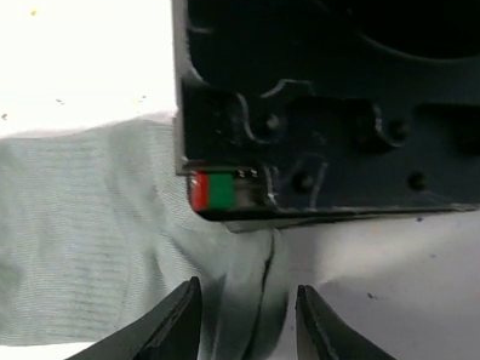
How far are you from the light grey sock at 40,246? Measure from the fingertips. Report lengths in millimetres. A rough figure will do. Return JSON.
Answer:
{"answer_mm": 88}
